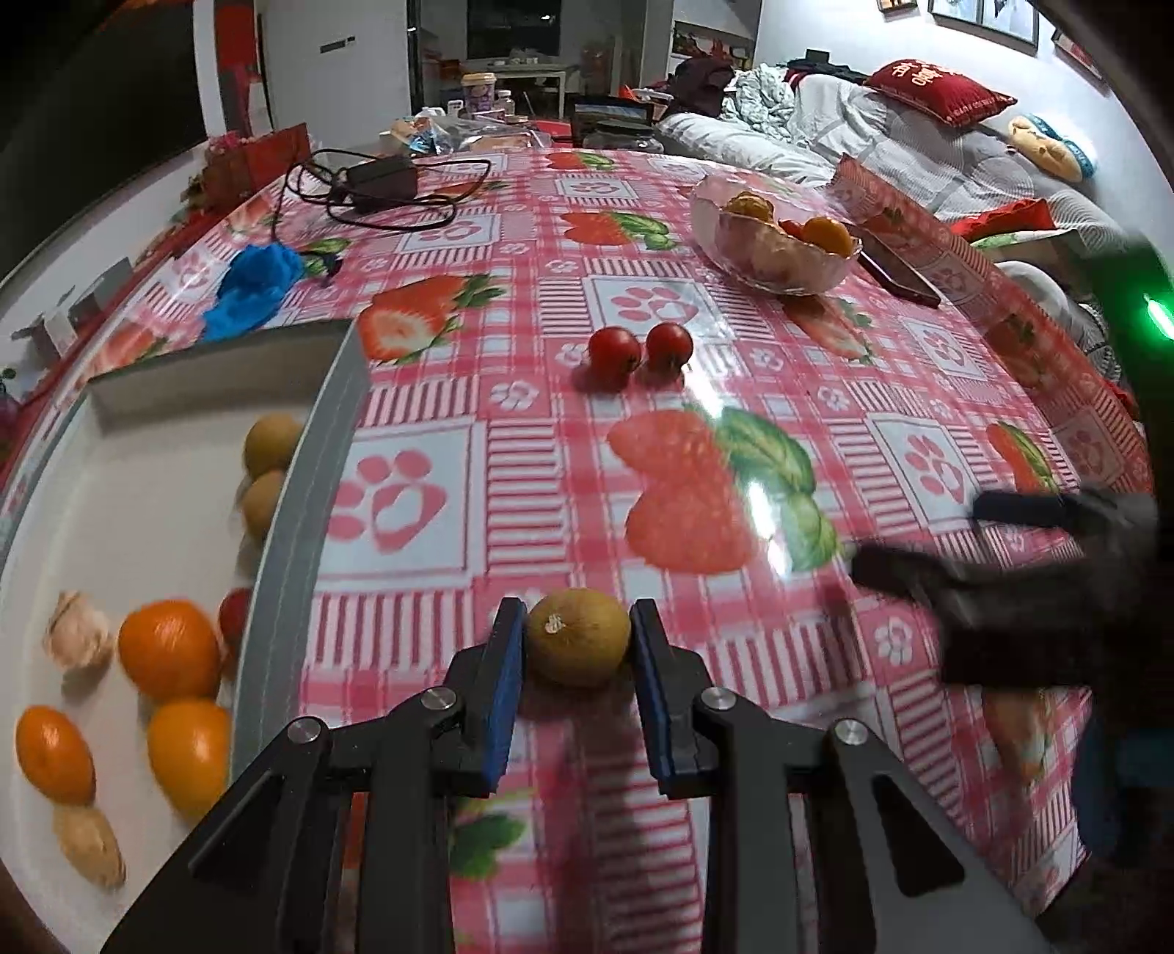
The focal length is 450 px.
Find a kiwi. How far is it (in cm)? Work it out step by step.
Location: (578, 637)
Endpoints: (527, 638), (629, 638)
Size in pixels = 629 - 527 = 102 px
Physical size ≈ 2.5 cm
Depth = focal length · physical size / size in pixels = 450 · 2.5 / 102 = 11.0 cm
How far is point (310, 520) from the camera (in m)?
0.127
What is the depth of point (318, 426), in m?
0.130
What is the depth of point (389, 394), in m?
0.181
